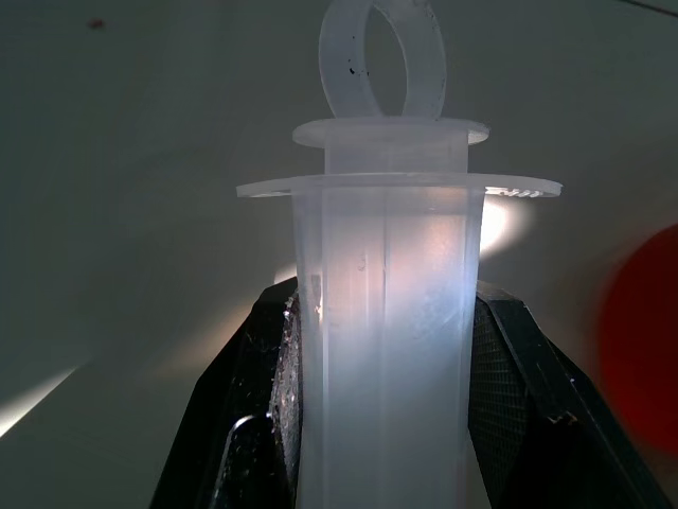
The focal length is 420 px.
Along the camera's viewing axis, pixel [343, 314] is 0.075 metres out.
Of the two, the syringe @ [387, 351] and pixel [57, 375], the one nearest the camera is the syringe @ [387, 351].
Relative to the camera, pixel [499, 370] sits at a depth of 0.067 metres.
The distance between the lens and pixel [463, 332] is 0.076 metres.
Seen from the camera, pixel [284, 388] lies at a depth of 0.067 metres.
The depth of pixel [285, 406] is 0.067 metres.
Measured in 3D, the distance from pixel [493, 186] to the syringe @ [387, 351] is 0.034 metres.
